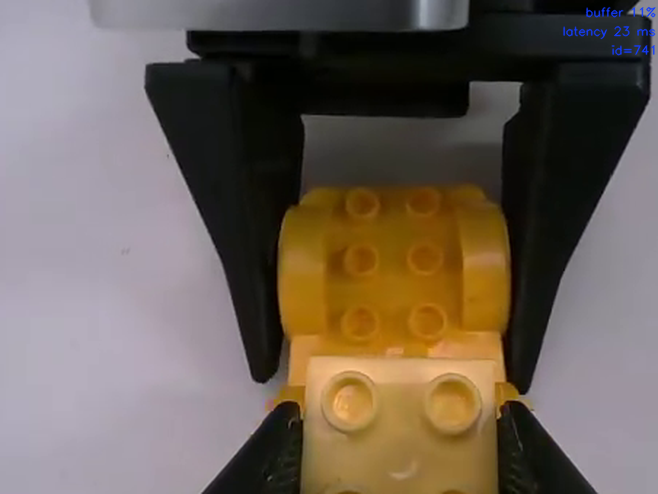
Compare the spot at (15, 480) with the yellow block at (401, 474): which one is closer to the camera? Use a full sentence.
For the spot at (15, 480) versus the yellow block at (401, 474), closer to the camera is the yellow block at (401, 474).

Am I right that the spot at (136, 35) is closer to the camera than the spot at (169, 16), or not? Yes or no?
no

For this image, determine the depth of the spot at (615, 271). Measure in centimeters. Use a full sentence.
The depth of the spot at (615, 271) is 16.0 cm.

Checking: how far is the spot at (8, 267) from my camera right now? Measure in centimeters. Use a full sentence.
The camera sees the spot at (8, 267) at a depth of 19.3 cm.

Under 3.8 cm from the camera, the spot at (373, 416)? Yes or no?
no

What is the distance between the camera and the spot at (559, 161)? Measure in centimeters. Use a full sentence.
Relative to the camera, the spot at (559, 161) sits at a depth of 10.6 cm.

